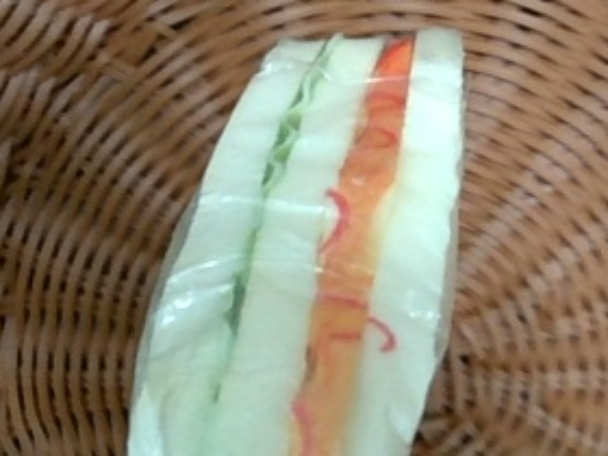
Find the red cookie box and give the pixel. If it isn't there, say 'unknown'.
unknown

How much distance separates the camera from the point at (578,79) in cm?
21.0 centimeters

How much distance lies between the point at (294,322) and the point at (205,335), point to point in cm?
1.6 centimeters

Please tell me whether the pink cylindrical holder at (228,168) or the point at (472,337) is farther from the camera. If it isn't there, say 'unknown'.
unknown

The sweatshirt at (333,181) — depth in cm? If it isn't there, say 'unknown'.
unknown

